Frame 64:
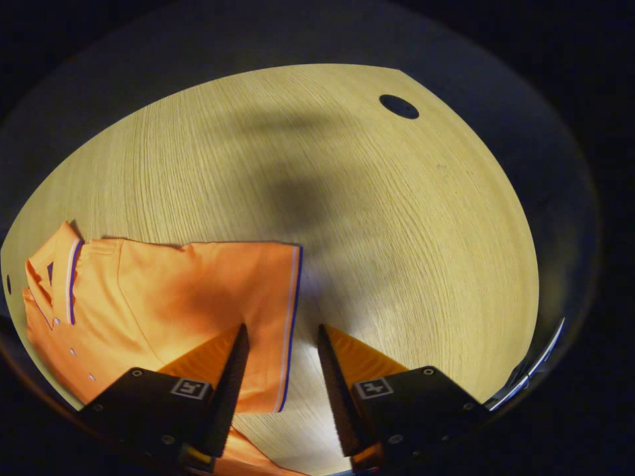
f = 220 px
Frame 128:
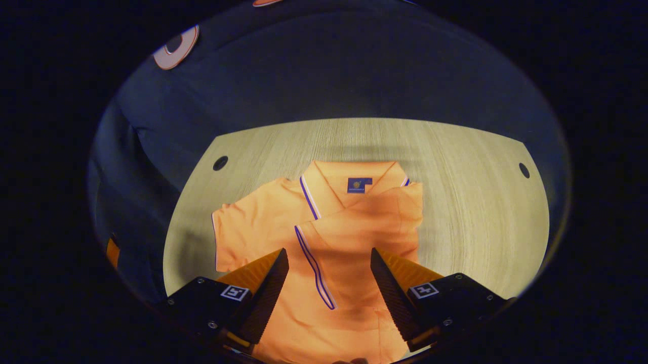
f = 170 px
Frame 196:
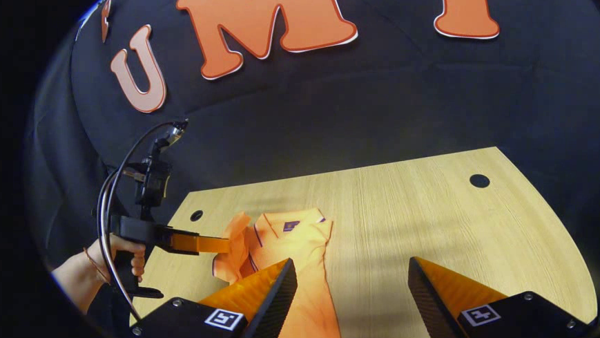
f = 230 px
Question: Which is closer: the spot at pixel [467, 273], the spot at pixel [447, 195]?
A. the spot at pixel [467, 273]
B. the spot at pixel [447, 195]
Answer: A

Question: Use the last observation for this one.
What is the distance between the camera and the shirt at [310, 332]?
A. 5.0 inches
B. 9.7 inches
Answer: B

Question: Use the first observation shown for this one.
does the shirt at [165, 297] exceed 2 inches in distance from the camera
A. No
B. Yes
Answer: B

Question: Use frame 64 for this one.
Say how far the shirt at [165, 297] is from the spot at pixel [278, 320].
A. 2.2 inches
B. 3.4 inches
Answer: B

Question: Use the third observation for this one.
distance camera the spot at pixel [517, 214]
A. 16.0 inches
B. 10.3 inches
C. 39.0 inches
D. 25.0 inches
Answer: B

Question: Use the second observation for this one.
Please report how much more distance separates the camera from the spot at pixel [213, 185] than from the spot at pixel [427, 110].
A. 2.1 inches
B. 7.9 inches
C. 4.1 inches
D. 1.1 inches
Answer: A

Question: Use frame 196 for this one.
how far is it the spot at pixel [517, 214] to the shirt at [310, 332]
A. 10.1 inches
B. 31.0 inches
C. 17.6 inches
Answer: C

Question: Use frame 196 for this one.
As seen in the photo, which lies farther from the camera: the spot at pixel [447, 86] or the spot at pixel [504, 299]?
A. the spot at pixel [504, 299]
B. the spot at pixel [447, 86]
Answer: B

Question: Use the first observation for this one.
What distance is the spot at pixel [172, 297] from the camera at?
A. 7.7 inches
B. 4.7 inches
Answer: B

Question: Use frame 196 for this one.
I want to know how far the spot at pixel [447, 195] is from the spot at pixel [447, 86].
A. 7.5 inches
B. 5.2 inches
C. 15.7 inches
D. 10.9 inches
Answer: D

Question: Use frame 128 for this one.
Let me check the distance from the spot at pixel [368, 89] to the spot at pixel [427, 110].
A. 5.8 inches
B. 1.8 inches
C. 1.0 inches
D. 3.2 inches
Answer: A

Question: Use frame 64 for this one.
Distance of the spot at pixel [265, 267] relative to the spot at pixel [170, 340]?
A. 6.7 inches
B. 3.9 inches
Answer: B

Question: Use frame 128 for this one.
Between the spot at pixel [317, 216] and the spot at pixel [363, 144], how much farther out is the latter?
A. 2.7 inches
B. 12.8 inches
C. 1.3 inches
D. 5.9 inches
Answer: A

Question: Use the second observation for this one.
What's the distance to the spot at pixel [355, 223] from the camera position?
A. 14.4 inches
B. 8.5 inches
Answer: B

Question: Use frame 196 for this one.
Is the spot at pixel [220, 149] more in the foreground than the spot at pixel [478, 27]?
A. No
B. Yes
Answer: A

